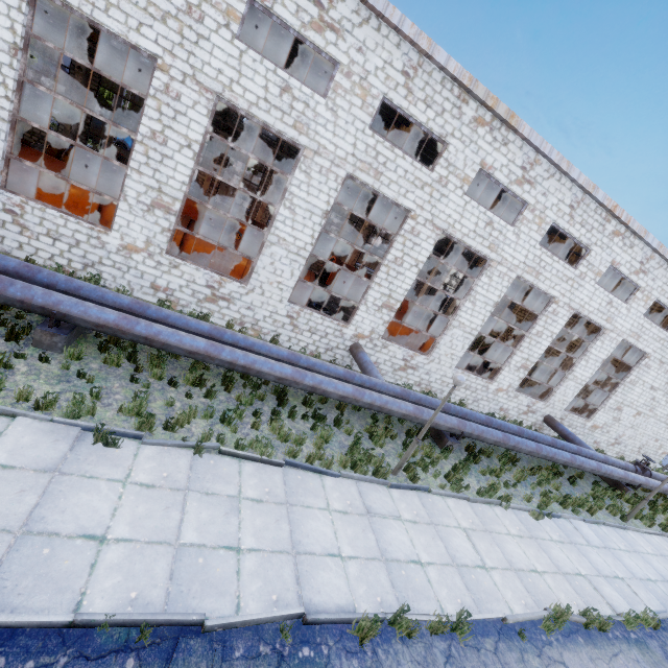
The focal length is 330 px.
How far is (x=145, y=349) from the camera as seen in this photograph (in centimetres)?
925

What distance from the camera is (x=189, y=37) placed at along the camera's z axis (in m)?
9.11

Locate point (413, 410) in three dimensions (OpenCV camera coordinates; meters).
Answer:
(2.64, 2.53, 11.03)

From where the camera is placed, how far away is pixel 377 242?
171 ft

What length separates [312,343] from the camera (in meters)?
14.1

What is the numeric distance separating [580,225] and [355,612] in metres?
16.8

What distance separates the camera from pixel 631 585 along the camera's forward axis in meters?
10.1

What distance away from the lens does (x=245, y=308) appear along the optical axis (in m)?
12.7

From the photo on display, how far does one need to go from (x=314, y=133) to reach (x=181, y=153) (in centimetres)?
420

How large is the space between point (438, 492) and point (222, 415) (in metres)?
6.39

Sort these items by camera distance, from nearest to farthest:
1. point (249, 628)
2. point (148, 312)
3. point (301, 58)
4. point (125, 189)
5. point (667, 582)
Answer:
point (249, 628), point (148, 312), point (125, 189), point (667, 582), point (301, 58)

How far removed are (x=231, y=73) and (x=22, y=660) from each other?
12.6 metres

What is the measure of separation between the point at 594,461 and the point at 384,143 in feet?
54.3

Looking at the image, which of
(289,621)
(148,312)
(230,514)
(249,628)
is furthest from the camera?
(148,312)

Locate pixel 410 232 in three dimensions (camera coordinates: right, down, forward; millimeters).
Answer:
(2981, -3954, 12977)

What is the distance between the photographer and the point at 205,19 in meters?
9.03

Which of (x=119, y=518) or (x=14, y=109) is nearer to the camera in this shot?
(x=119, y=518)

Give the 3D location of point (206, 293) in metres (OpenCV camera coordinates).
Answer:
(-4.65, -1.46, 12.16)

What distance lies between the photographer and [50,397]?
6488 mm

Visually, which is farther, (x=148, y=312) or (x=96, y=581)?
(x=148, y=312)

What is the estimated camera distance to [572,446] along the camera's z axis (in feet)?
52.6

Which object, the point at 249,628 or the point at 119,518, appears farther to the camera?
the point at 119,518

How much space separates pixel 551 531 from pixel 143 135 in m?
17.6
